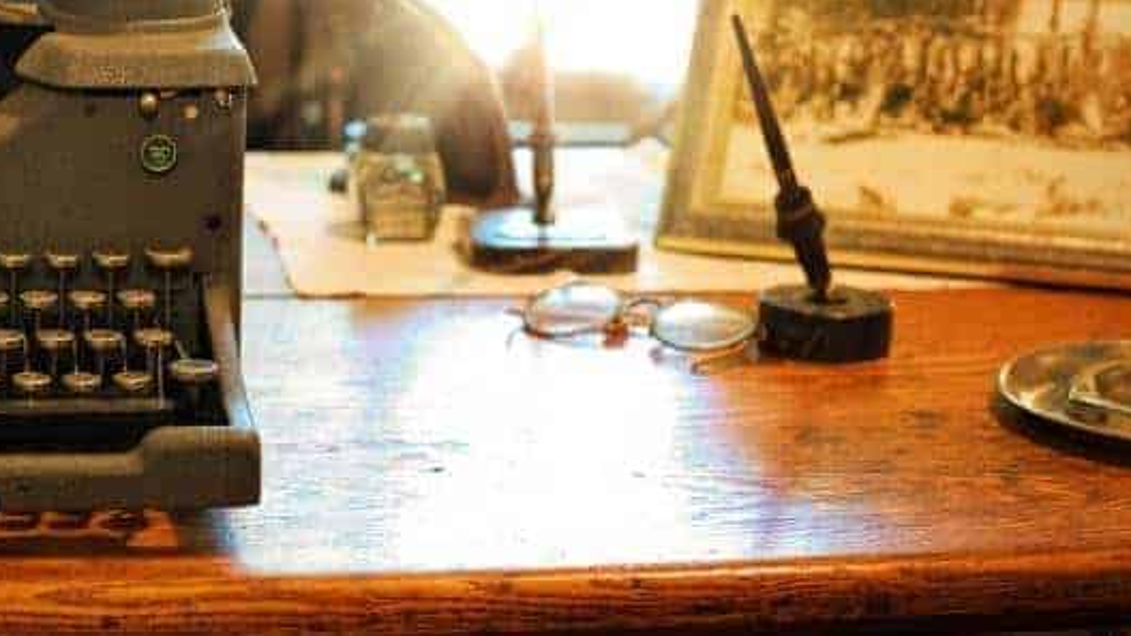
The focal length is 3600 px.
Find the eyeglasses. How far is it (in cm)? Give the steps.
Position in the image: (639, 318)
Endpoints: (523, 307), (755, 330)
Size in pixels = √((755 − 523)² + (330 − 307)²) = 233 px
True size ≈ 10.8 cm
Depth = focal length × true size ÷ size in pixels = 3600 × 10.8 ÷ 233 = 166.9 cm
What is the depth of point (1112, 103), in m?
1.805
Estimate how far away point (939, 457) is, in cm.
150.3
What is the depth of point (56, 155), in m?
1.479
